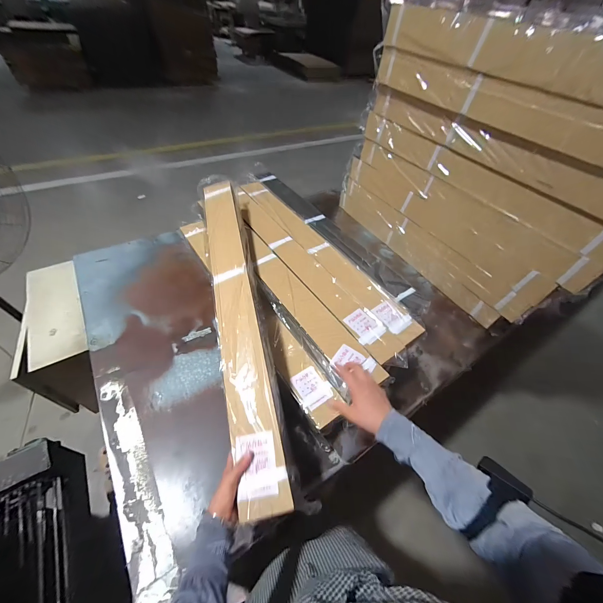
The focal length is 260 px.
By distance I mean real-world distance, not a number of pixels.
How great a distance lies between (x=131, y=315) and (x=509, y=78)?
139.2cm

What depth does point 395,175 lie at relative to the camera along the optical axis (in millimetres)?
1177

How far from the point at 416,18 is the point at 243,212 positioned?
33.25 inches

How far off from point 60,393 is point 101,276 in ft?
1.602

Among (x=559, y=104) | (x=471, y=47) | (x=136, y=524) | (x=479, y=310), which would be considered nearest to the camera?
(x=136, y=524)

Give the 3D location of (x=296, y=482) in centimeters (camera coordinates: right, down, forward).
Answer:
(-1.0, 36.6, 53.6)

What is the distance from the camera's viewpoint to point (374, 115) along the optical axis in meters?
1.138

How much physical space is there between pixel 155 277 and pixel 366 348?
0.886m

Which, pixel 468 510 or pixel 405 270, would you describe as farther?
pixel 405 270

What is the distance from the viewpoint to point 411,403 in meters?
0.828

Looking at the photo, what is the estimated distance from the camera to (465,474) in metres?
0.386

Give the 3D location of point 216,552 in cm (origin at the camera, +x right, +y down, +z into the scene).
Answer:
(-13.4, 39.8, 41.8)

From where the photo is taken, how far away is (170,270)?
1105 mm

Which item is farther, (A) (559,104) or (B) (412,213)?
(B) (412,213)

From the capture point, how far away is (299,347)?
0.816m

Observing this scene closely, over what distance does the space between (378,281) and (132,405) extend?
2.771 feet

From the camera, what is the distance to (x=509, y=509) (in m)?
0.355

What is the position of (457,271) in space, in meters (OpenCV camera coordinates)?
(0.634, -0.122, 1.073)

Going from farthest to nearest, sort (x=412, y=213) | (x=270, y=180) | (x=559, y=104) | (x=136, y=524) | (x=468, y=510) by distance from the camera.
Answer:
(x=270, y=180) → (x=412, y=213) → (x=559, y=104) → (x=136, y=524) → (x=468, y=510)

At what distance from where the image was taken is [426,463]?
0.414m

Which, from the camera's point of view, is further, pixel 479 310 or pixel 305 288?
pixel 479 310

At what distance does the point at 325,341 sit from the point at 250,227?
1.829 feet

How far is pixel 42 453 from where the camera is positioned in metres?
0.734
